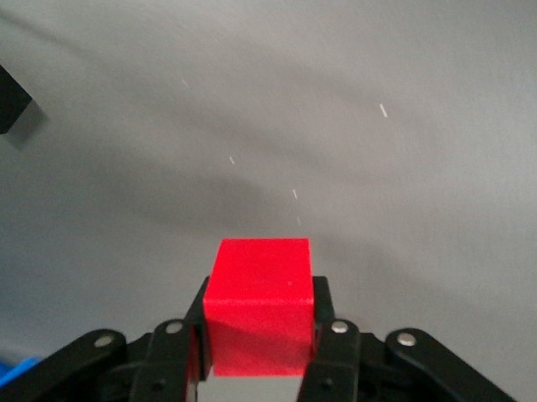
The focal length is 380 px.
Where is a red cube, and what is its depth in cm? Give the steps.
Pixel: (259, 291)
Edge pixels: (258, 239), (258, 375)
Size in pixels = 375 - 239 = 136 px
True size ≈ 4.7 cm
Depth = focal length * true size / size in pixels = 380 * 4.7 / 136 = 13.1 cm
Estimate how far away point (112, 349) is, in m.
0.107
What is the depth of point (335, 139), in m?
0.216
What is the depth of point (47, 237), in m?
0.269
